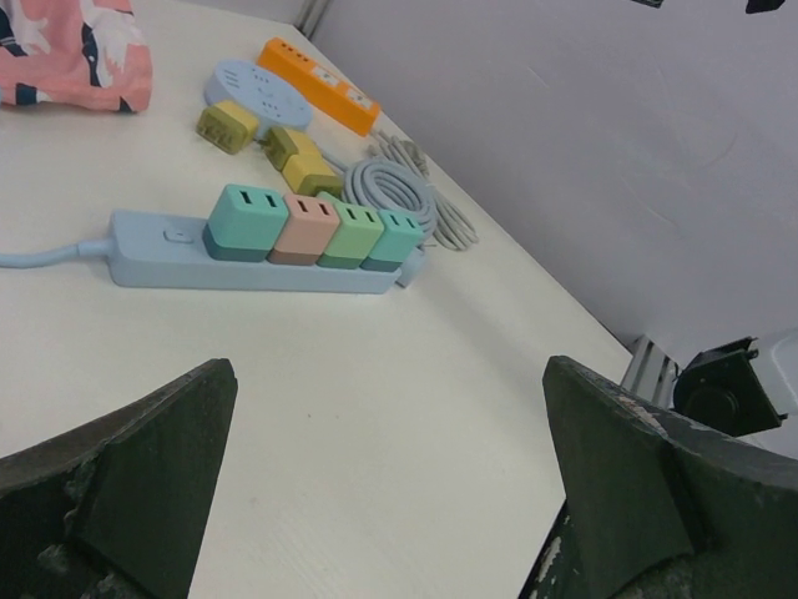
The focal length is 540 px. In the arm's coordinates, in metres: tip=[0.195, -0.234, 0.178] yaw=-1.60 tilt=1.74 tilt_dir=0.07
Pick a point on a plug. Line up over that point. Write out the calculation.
Plug: pixel (249, 215)
Where the gripper would land: (201, 597)
Error right in the image ≈ -0.046 m (measured parallel to the ground, though from here the point appears right of the landing spot)
Error up in the image ≈ 0.189 m
Image right, in the arm's axes = (cos(yaw), sin(yaw)) = (cos(-1.60), sin(-1.60)) = (-0.029, -1.000)
Image up, in the arm's axes = (-sin(yaw), cos(yaw)) = (1.000, -0.029)
Move = error right * image right + error up * image up = -0.046 * (-0.029, -1.000) + 0.189 * (1.000, -0.029) = (0.190, 0.041) m
Goal = tip + move = (0.195, -0.234) + (0.190, 0.041) = (0.385, -0.193) m
Distance to move = sqrt(0.190^2 + 0.041^2) = 0.194 m
Lined up before the move (within 0.02 m)? 0.194 >= 0.02, so no
